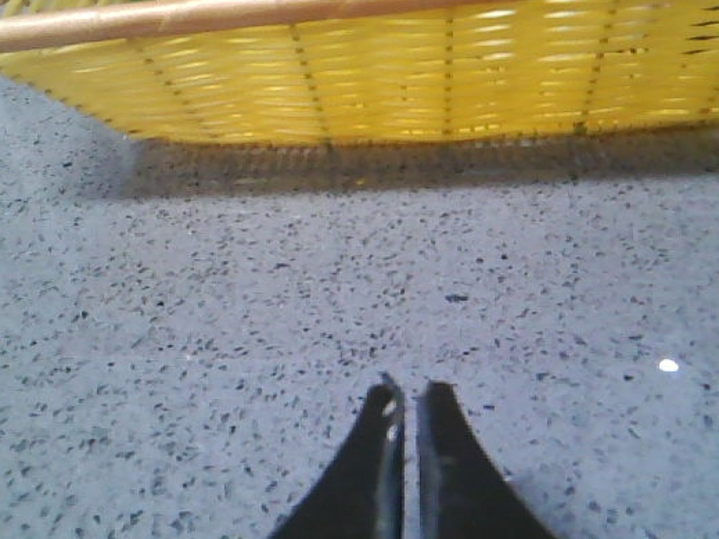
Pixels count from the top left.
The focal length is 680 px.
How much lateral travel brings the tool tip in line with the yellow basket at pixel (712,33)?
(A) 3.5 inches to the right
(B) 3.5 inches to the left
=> A
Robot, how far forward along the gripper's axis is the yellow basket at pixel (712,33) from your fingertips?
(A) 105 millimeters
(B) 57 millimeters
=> A
